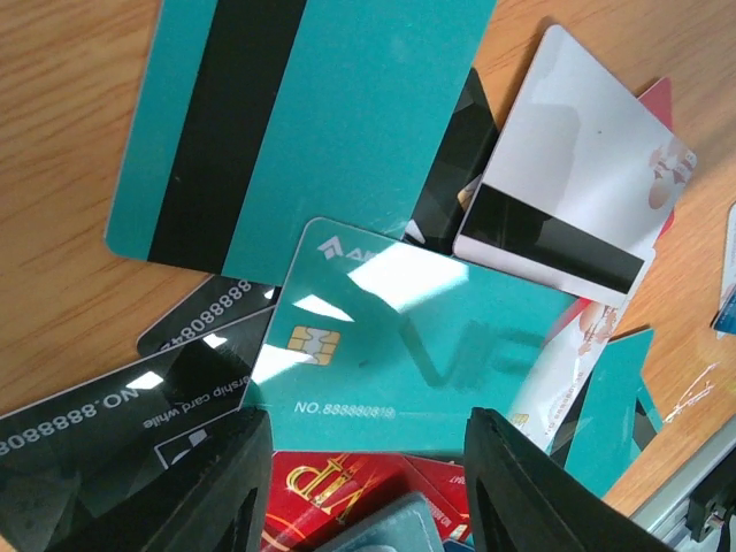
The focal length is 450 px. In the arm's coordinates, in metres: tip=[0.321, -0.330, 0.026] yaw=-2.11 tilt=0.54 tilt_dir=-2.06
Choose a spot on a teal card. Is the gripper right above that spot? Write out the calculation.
Teal card: pixel (395, 336)
Going straight down, the gripper lands at: (342, 401)
Error right in the picture ≈ 0.013 m
Error up in the picture ≈ 0.014 m
Picture right, in the arm's axes = (cos(yaw), sin(yaw)) = (cos(-2.11), sin(-2.11)) = (-0.513, -0.858)
Picture up, in the arm's axes = (-sin(yaw), cos(yaw)) = (0.858, -0.513)
Move = error right * picture right + error up * picture up = 0.013 * (-0.513, -0.858) + 0.014 * (0.858, -0.513) = (0.005, -0.018) m
Goal = tip + move = (0.321, -0.330) + (0.005, -0.018) = (0.326, -0.348) m
Length of the move = sqrt(0.005^2 + (-0.018)^2) = 0.019 m
Lined up (within 0.02 m)? 0.019 < 0.02, so yes
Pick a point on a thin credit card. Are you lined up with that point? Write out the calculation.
Thin credit card: pixel (251, 144)
Going straight down, the gripper lands at: (342, 401)
Error right in the picture ≈ -0.015 m
Error up in the picture ≈ 0.058 m
Picture right, in the arm's axes = (cos(yaw), sin(yaw)) = (cos(-2.11), sin(-2.11)) = (-0.513, -0.858)
Picture up, in the arm's axes = (-sin(yaw), cos(yaw)) = (0.858, -0.513)
Move = error right * picture right + error up * picture up = -0.015 * (-0.513, -0.858) + 0.058 * (0.858, -0.513) = (0.057, -0.017) m
Goal = tip + move = (0.321, -0.330) + (0.057, -0.017) = (0.378, -0.347) m
Length of the move = sqrt(0.057^2 + (-0.017)^2) = 0.059 m
Lined up (within 0.02 m)? 0.059 >= 0.02, so no
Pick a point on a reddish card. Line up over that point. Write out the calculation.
Reddish card: pixel (323, 491)
Going straight down, the gripper lands at: (342, 401)
Error right in the picture ≈ -0.006 m
Error up in the picture ≈ -0.028 m
Picture right, in the arm's axes = (cos(yaw), sin(yaw)) = (cos(-2.11), sin(-2.11)) = (-0.513, -0.858)
Picture up, in the arm's axes = (-sin(yaw), cos(yaw)) = (0.858, -0.513)
Move = error right * picture right + error up * picture up = -0.006 * (-0.513, -0.858) + (-0.028) * (0.858, -0.513) = (-0.021, 0.020) m
Goal = tip + move = (0.321, -0.330) + (-0.021, 0.020) = (0.300, -0.310) m
Length of the move = sqrt((-0.021)^2 + 0.020^2) = 0.029 m
Lined up before the move (within 0.02 m)? 0.029 >= 0.02, so no
